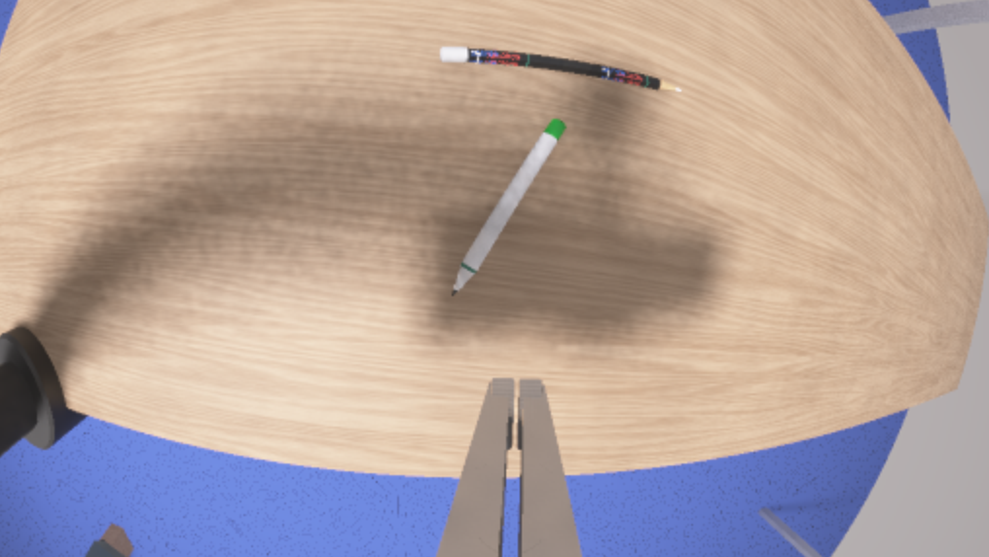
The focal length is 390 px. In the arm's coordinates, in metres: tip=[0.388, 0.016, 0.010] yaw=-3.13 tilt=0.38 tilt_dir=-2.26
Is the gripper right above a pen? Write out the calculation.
Pen: pixel (509, 201)
Spot straight below the gripper: (475, 317)
Error right in the image ≈ 0.014 m
Error up in the image ≈ 0.055 m
Image right, in the arm's axes = (cos(yaw), sin(yaw)) = (cos(-3.13), sin(-3.13)) = (-1.000, -0.012)
Image up, in the arm's axes = (-sin(yaw), cos(yaw)) = (0.012, -1.000)
Move = error right * image right + error up * image up = 0.014 * (-1.000, -0.012) + 0.055 * (0.012, -1.000) = (-0.013, -0.055) m
New position = tip + move = (0.388, 0.016) + (-0.013, -0.055) = (0.375, -0.039) m
Distance to move = sqrt((-0.013)^2 + (-0.055)^2) = 0.057 m
Lined up (within 0.02 m)? 0.057 >= 0.02, so no
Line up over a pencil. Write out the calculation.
Pencil: pixel (551, 65)
Spot straight below the gripper: (475, 317)
Error right in the image ≈ 0.032 m
Error up in the image ≈ 0.123 m
Image right, in the arm's axes = (cos(yaw), sin(yaw)) = (cos(-3.13), sin(-3.13)) = (-1.000, -0.012)
Image up, in the arm's axes = (-sin(yaw), cos(yaw)) = (0.012, -1.000)
Move = error right * image right + error up * image up = 0.032 * (-1.000, -0.012) + 0.123 * (0.012, -1.000) = (-0.031, -0.123) m
New position = tip + move = (0.388, 0.016) + (-0.031, -0.123) = (0.357, -0.107) m
Distance to move = sqrt((-0.031)^2 + (-0.123)^2) = 0.127 m
Already lined up (within 0.02 m)? 0.127 >= 0.02, so no
